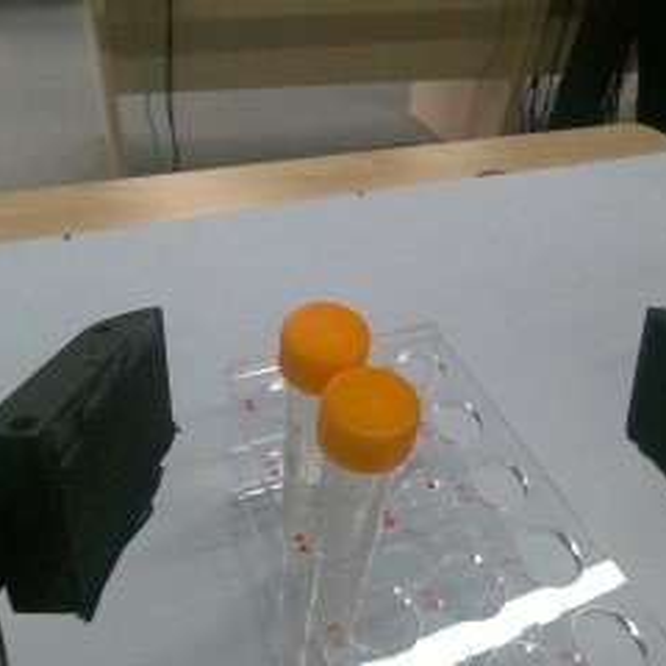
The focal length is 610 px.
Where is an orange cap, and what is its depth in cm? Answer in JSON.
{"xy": [370, 412], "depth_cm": 12.1}
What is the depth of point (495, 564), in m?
0.156
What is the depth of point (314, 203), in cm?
42.2
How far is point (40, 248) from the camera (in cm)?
35.3
